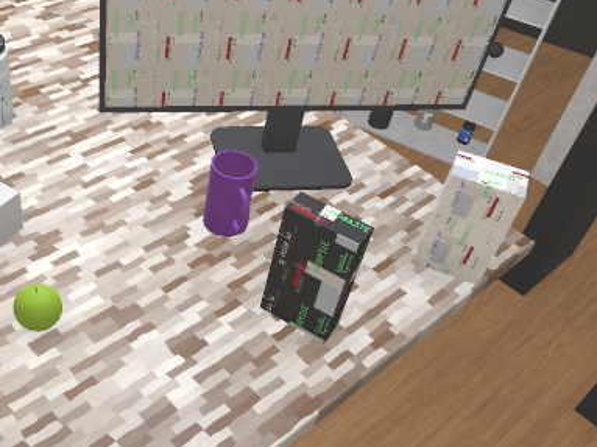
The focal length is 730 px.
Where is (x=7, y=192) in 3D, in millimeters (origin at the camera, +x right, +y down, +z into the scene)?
(-404, -45, 982)

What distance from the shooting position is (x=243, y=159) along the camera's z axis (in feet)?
3.56

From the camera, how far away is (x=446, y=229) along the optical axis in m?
1.09

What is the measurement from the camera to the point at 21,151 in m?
1.16

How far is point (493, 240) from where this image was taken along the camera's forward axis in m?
1.08

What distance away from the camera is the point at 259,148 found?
1.27 m

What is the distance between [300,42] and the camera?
3.693 ft

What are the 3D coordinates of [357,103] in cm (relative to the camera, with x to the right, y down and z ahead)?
(9.3, -19.4, 123.4)

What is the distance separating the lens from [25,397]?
32.54 inches

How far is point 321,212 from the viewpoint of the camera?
897mm
